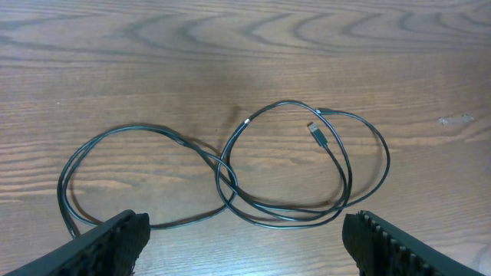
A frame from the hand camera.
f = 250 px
**Question:** How far does the small plug seen at (x=317, y=134) sit to either side of the jaws, in inches? No need to be exact. Spell it out.
**Answer:** five inches to the right

**Question:** What is the remaining forward travel for the fingers to reach the small plug seen at (x=317, y=134), in inches? No need to be exact. Spell it out.
**Answer:** twelve inches

